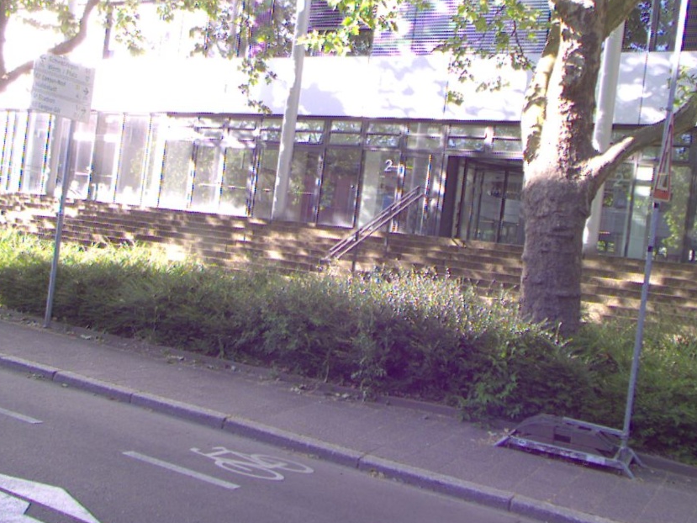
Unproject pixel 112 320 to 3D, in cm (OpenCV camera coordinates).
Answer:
(-315, 76, 1088)

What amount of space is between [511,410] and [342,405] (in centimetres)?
169

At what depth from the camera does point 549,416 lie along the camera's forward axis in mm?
7852

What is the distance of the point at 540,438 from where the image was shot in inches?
293

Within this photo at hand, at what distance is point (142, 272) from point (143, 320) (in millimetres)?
1697

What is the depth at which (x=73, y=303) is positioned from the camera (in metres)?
11.2

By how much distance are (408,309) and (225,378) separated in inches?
86.4

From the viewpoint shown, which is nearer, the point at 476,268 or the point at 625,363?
the point at 625,363

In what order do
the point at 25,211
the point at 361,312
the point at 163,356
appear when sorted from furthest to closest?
the point at 25,211
the point at 163,356
the point at 361,312

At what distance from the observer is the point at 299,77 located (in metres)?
20.4

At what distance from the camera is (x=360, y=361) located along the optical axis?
355 inches

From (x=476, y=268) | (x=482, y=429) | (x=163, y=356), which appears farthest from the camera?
(x=476, y=268)

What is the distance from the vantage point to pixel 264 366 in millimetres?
9736

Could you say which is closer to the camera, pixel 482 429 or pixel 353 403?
pixel 482 429

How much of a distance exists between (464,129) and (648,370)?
1994 centimetres

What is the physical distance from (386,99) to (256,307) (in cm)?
1449

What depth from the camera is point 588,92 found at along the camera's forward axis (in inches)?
345

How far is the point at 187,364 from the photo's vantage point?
9870 mm

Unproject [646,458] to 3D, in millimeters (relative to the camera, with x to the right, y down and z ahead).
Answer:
(2646, 1692, 7594)

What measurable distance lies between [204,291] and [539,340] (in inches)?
176

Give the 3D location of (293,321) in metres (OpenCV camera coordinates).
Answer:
(-0.63, 0.66, 9.43)

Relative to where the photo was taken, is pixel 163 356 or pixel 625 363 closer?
pixel 625 363

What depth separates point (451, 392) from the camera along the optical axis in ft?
29.0
